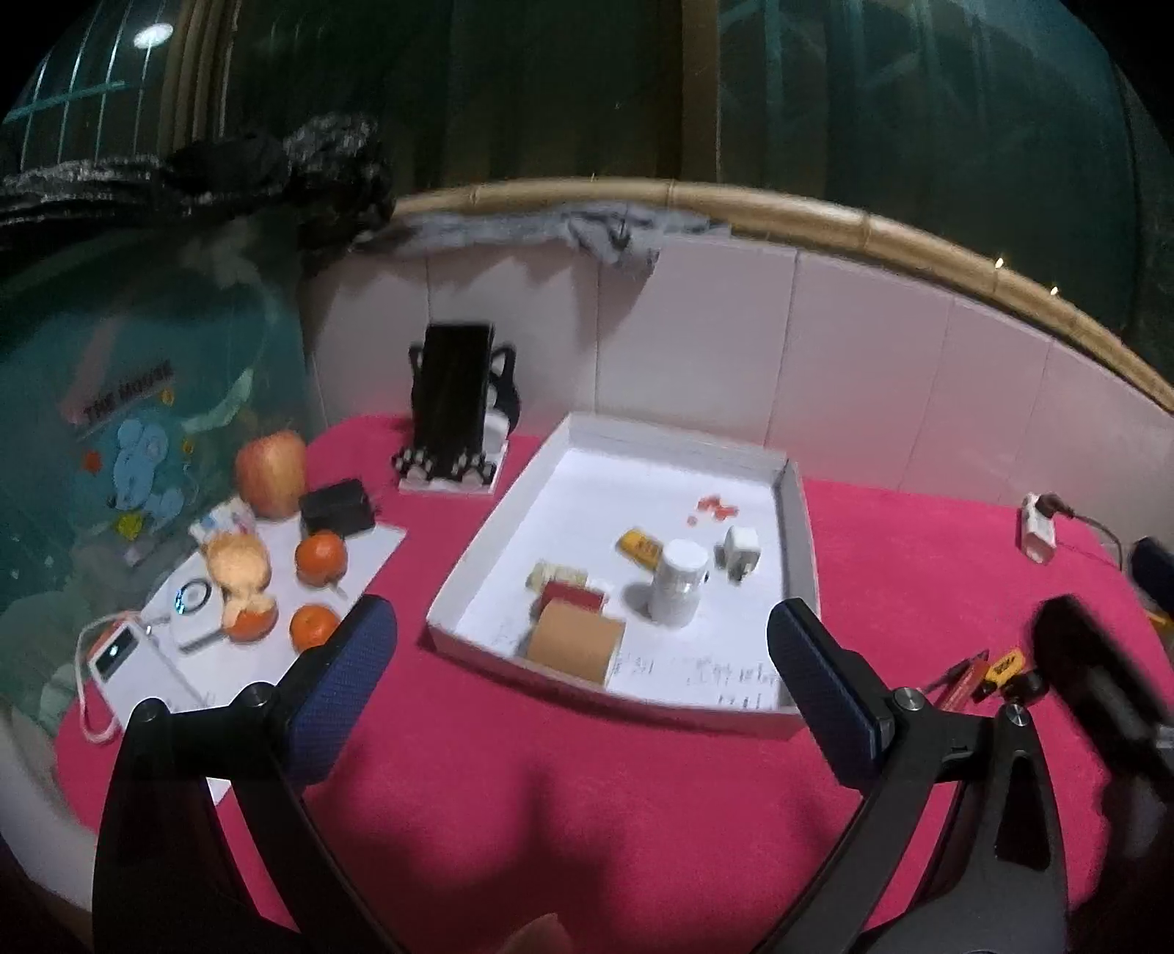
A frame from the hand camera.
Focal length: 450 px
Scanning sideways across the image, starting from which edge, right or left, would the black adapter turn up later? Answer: right
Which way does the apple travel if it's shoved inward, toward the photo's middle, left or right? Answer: right
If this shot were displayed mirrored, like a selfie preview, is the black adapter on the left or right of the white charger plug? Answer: right
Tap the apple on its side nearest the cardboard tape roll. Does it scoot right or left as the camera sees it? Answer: left
